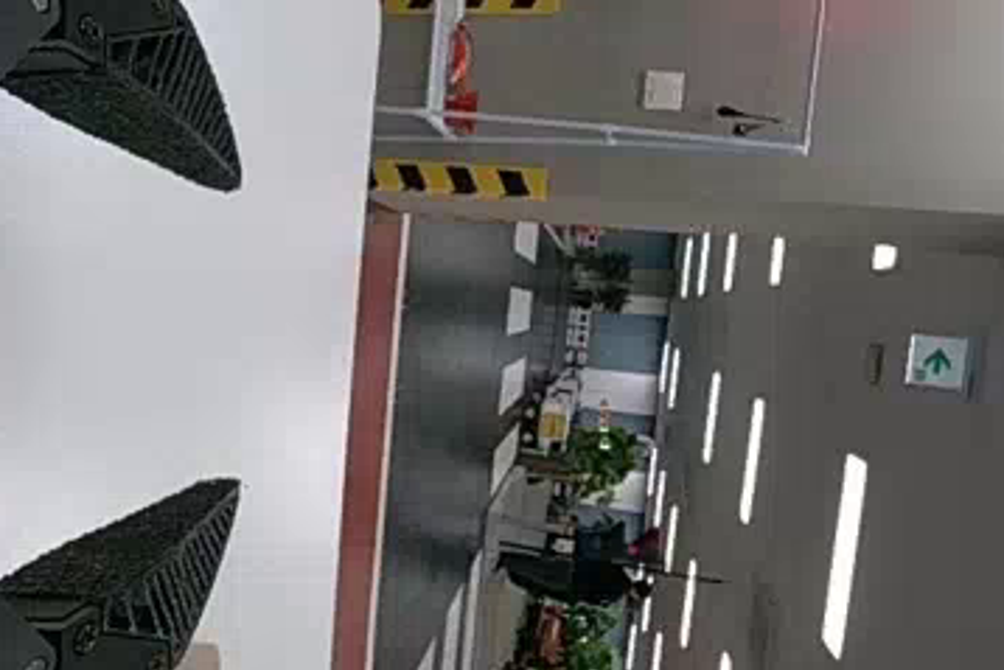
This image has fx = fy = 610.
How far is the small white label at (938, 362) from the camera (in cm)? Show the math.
Actual size ~ 22.6 cm
Edges: (935, 388), (941, 338)
Size in the image = sqrt((941 - 935)**2 + (388 - 338)**2) = 50 px
Depth = focal length * actual size / size in the image = 610 * 22.6 / 50 = 275.7 cm
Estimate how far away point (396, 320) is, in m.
3.17
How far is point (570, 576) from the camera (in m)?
6.37
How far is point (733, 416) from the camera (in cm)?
731.9
